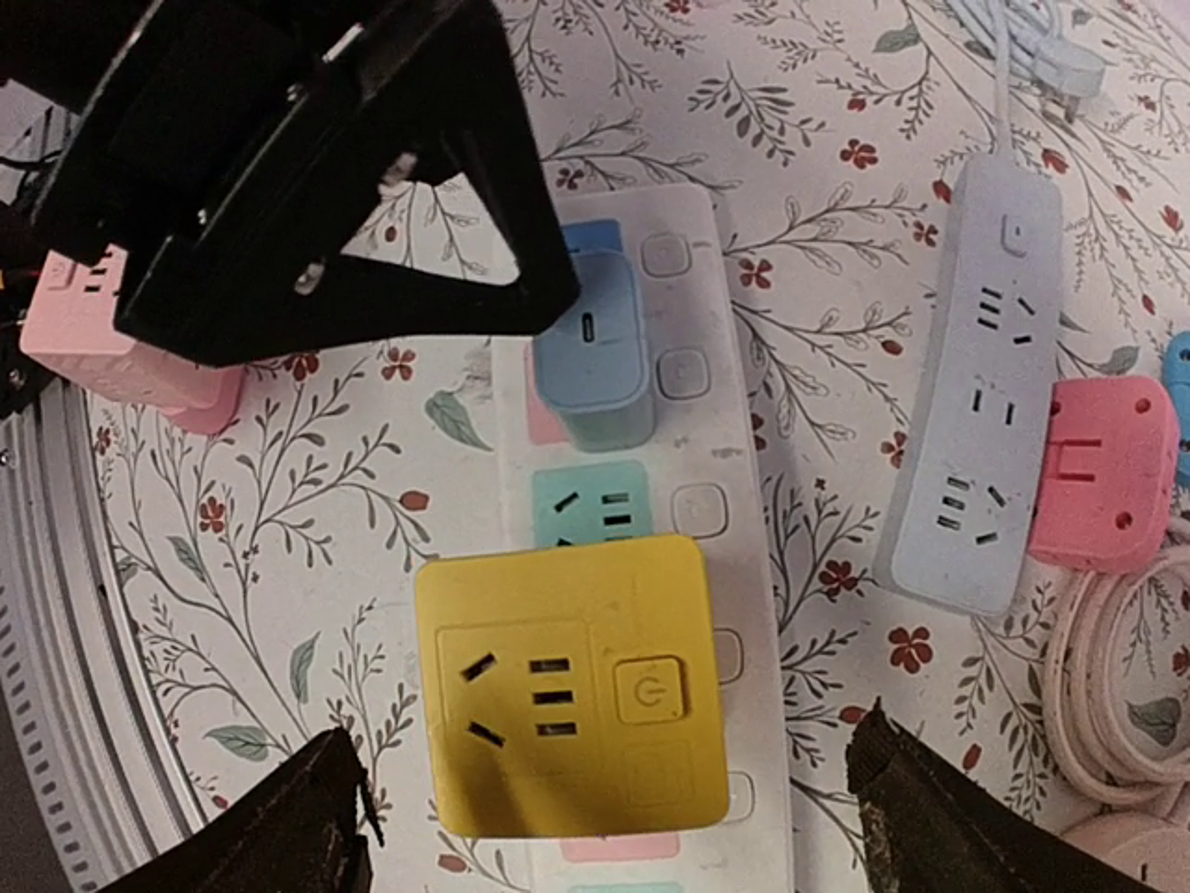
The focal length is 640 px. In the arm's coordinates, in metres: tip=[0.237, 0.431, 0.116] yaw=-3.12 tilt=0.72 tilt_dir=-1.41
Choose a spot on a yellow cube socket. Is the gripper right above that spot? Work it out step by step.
Yellow cube socket: at (571, 678)
Spot straight below the gripper: (618, 745)
Error right in the picture ≈ -0.009 m
Error up in the picture ≈ 0.013 m
Picture right, in the arm's axes = (cos(yaw), sin(yaw)) = (cos(-3.12), sin(-3.12)) = (-1.000, -0.022)
Picture up, in the arm's axes = (-sin(yaw), cos(yaw)) = (0.022, -1.000)
Move = error right × picture right + error up × picture up = -0.009 × (-1.000, -0.022) + 0.013 × (0.022, -1.000) = (0.009, -0.013) m
New position = tip + move = (0.237, 0.431) + (0.009, -0.013) = (0.246, 0.418) m
Length of the move = √(0.009² + (-0.013)²) = 0.016 m
Lined up (within 0.02 m)? 0.016 < 0.02, so yes
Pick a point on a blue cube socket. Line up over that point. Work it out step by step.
Blue cube socket: at (592, 371)
Spot straight below the gripper: (618, 745)
Error right in the picture ≈ -0.005 m
Error up in the picture ≈ 0.082 m
Picture right, in the arm's axes = (cos(yaw), sin(yaw)) = (cos(-3.12), sin(-3.12)) = (-1.000, -0.022)
Picture up, in the arm's axes = (-sin(yaw), cos(yaw)) = (0.022, -1.000)
Move = error right × picture right + error up × picture up = -0.005 × (-1.000, -0.022) + 0.082 × (0.022, -1.000) = (0.007, -0.082) m
New position = tip + move = (0.237, 0.431) + (0.007, -0.082) = (0.244, 0.349) m
Length of the move = √(0.007² + (-0.082)²) = 0.082 m
Lined up before the move (within 0.02 m)? 0.082 ≥ 0.02, so no
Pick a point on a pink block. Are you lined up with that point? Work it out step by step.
Pink block: at (1105, 493)
Spot straight below the gripper: (618, 745)
Error right in the picture ≈ 0.150 m
Error up in the picture ≈ 0.049 m
Picture right, in the arm's axes = (cos(yaw), sin(yaw)) = (cos(-3.12), sin(-3.12)) = (-1.000, -0.022)
Picture up, in the arm's axes = (-sin(yaw), cos(yaw)) = (0.022, -1.000)
Move = error right × picture right + error up × picture up = 0.150 × (-1.000, -0.022) + 0.049 × (0.022, -1.000) = (-0.149, -0.052) m
New position = tip + move = (0.237, 0.431) + (-0.149, -0.052) = (0.088, 0.379) m
Length of the move = √((-0.149)² + (-0.052)²) = 0.158 m
Lined up (within 0.02 m)? 0.158 ≥ 0.02, so no
